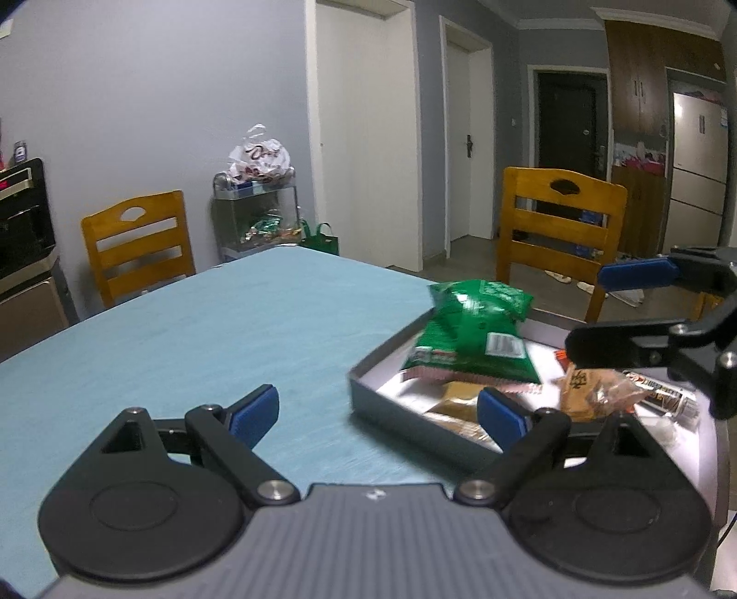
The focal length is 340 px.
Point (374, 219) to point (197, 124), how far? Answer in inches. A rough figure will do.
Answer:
56 inches
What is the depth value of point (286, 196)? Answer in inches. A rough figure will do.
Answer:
62 inches
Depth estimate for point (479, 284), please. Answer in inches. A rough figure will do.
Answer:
11 inches
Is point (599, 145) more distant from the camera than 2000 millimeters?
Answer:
yes
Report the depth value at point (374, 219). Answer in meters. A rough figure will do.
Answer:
2.36 meters
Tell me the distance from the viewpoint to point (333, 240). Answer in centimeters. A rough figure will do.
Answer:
175 centimeters
